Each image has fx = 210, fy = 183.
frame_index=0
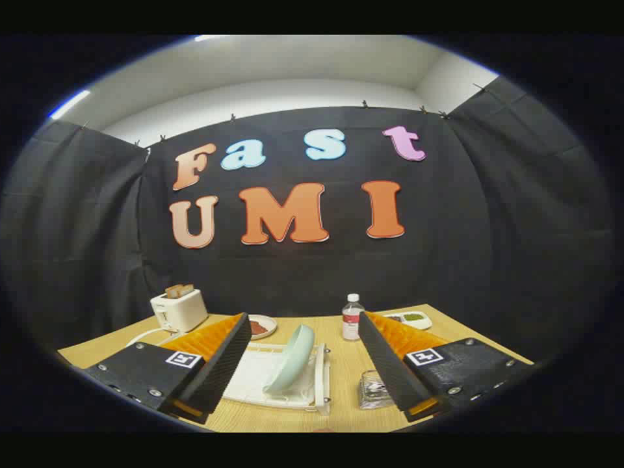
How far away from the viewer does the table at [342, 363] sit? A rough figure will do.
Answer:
44 cm
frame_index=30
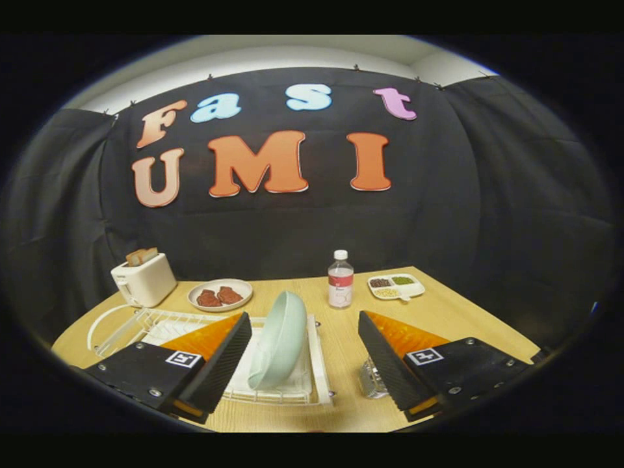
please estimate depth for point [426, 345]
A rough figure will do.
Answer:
8 cm
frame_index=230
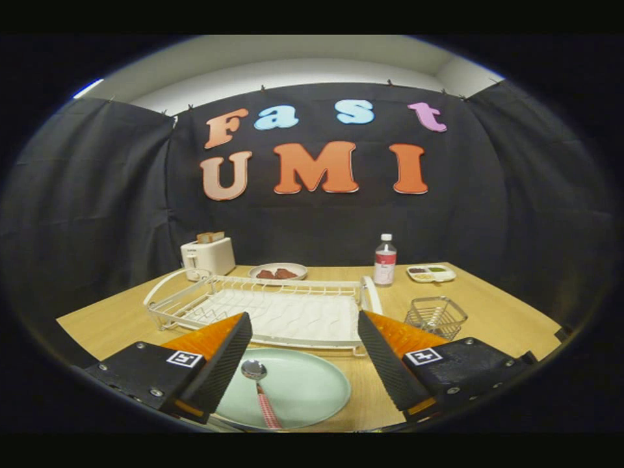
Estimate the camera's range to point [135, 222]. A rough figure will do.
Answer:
79 cm
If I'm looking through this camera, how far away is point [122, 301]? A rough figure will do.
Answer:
42 cm
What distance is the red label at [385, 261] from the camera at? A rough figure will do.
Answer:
58 cm
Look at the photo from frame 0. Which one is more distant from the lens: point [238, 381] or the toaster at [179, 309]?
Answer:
the toaster at [179, 309]
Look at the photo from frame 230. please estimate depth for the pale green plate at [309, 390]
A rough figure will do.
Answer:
20 cm
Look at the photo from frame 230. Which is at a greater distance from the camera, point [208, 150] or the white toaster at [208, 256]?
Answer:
point [208, 150]
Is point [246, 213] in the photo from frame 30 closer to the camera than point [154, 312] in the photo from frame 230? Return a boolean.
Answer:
false
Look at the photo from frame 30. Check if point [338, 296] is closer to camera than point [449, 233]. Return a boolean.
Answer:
true
